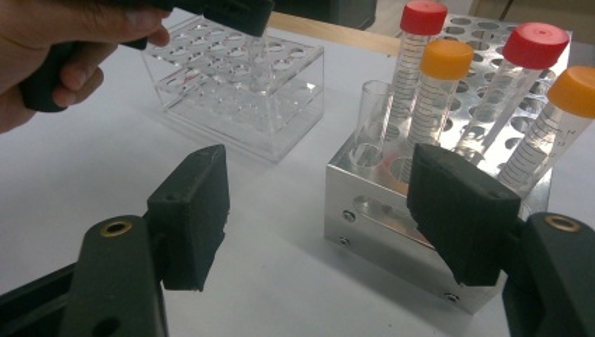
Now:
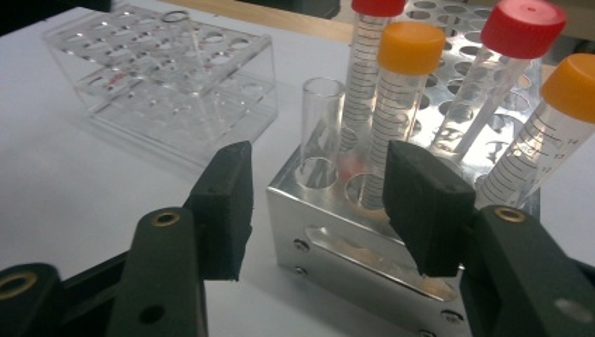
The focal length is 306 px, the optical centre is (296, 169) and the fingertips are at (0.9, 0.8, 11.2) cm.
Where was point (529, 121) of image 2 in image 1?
[539, 118]
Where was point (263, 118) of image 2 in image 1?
[311, 117]
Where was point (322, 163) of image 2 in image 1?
[370, 148]
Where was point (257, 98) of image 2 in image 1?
[308, 100]
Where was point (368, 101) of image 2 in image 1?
[408, 102]
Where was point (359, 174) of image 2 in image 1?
[400, 158]
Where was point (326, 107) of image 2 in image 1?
[376, 104]
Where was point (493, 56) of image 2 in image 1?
[516, 67]
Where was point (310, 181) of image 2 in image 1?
[361, 161]
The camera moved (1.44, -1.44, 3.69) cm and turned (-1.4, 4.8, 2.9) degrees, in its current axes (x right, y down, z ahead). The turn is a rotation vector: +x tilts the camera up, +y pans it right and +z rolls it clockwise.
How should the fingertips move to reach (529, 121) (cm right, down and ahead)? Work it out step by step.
Match in image 1: (539, 118)
Lens distortion: small
Without the rotation = (539, 118) rotated by (1.4, -4.8, -2.9) degrees = (498, 103)
Disparity in x = 498 − 529 = -31 px
Pixels from centre = 498 − 296 = 202 px
Depth = (focal length × move right − pixels from centre × move ahead) ÷ disparity = (306 × 1.44 − 202 × 3.69) ÷ (-31) = (440.64 − 745.38) ÷ (-31) = -304.74 ÷ (-31) = 9.8 cm
Right of the camera = (x − centre x) × depth ÷ focal length = (529 − 296) × 9.8 ÷ 306 = 7.5 cm
Down from the camera = (y − centre y) × depth ÷ focal length = (121 − 169) × 9.8 ÷ 306 = -1.5 cm
From the fingertips = (right, down, depth) − fingertips = (7.5, -1.5, 9.8) − (0.9, 0.8, 11.2) = (6.6, -2.3, -1.4) cm
Would the fingertips close on that exact spot? no
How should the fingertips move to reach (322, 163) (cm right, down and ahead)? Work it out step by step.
Match in image 1: (370, 148)
Lens distortion: small
Without the rotation = (370, 148) rotated by (1.4, -4.8, -2.9) degrees = (342, 138)
Disparity in y = 138 − 163 = -25 px
Pixels from centre = 138 − 169 = -31 px
Depth = (focal length × move down − pixels from centre × move ahead) ÷ disparity = (306 × (-1.44) − (-31) × 3.69) ÷ (-25) = (-440.64 − (-114.39)) ÷ (-25) = -326.25 ÷ (-25) = 13.1 cm
Right of the camera = (x − centre x) × depth ÷ focal length = (322 − 296) × 13.1 ÷ 306 = 1.1 cm
Down from the camera = (y − centre y) × depth ÷ focal length = (163 − 169) × 13.1 ÷ 306 = -0.3 cm
From the fingertips = (right, down, depth) − fingertips = (1.1, -0.3, 13.1) − (0.9, 0.8, 11.2) = (0.2, -1.1, 1.9) cm
Would the fingertips close on that exact spot? no
